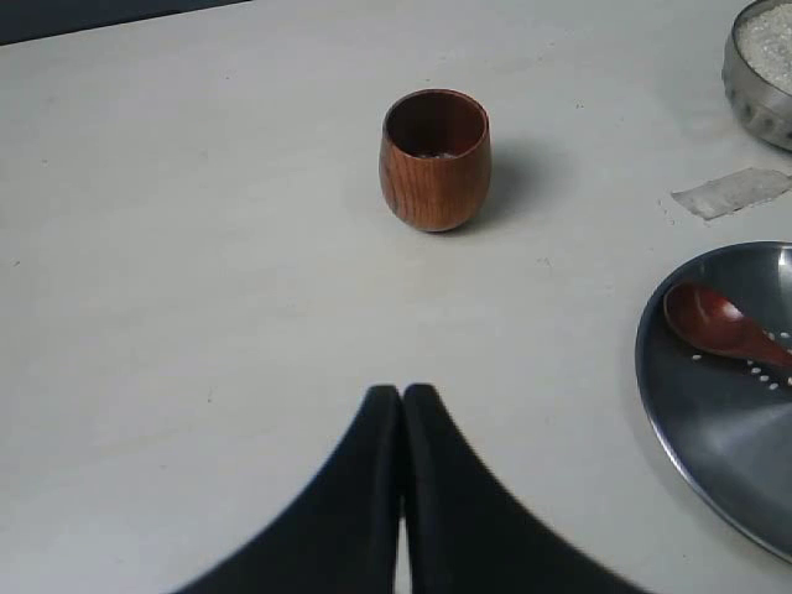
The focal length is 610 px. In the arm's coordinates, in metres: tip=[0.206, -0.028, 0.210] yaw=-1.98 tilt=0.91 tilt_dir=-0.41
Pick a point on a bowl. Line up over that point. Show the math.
Bowl: at (760, 104)
Spot straight below the gripper: (393, 567)
Offset right in the image ≈ 0.260 m
Offset up in the image ≈ 0.296 m
Image right, in the arm's axes = (cos(yaw), sin(yaw)) = (cos(-1.98), sin(-1.98)) = (-0.398, -0.917)
Image up, in the arm's axes = (-sin(yaw), cos(yaw)) = (0.917, -0.398)
Move = offset right × image right + offset up × image up = 0.260 × (-0.398, -0.917) + 0.296 × (0.917, -0.398) = (0.168, -0.356) m
Goal = tip + move = (0.206, -0.028) + (0.168, -0.356) = (0.374, -0.384) m
Length of the move = √(0.168² + (-0.356)²) = 0.394 m
Already lined up (within 0.02 m)? 0.394 ≥ 0.02, so no
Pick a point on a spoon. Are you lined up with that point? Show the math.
Spoon: at (699, 314)
Spot straight below the gripper: (393, 567)
Offset right in the image ≈ 0.182 m
Offset up in the image ≈ 0.134 m
Image right, in the arm's axes = (cos(yaw), sin(yaw)) = (cos(-1.98), sin(-1.98)) = (-0.398, -0.917)
Image up, in the arm's axes = (-sin(yaw), cos(yaw)) = (0.917, -0.398)
Move = offset right × image right + offset up × image up = 0.182 × (-0.398, -0.917) + 0.134 × (0.917, -0.398) = (0.050, -0.220) m
Goal = tip + move = (0.206, -0.028) + (0.050, -0.220) = (0.256, -0.248) m
Length of the move = √(0.050² + (-0.220)²) = 0.226 m
Lined up (within 0.02 m)? 0.226 ≥ 0.02, so no
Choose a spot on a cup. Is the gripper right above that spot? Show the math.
Cup: at (436, 160)
Spot straight below the gripper: (393, 567)
Offset right in the image ≈ 0.024 m
Offset up in the image ≈ 0.208 m
Image right, in the arm's axes = (cos(yaw), sin(yaw)) = (cos(-1.98), sin(-1.98)) = (-0.398, -0.917)
Image up, in the arm's axes = (-sin(yaw), cos(yaw)) = (0.917, -0.398)
Move = offset right × image right + offset up × image up = 0.024 × (-0.398, -0.917) + 0.208 × (0.917, -0.398) = (0.181, -0.105) m
Goal = tip + move = (0.206, -0.028) + (0.181, -0.105) = (0.387, -0.133) m
Length of the move = √(0.181² + (-0.105)²) = 0.209 m
Lined up (within 0.02 m)? 0.209 ≥ 0.02, so no
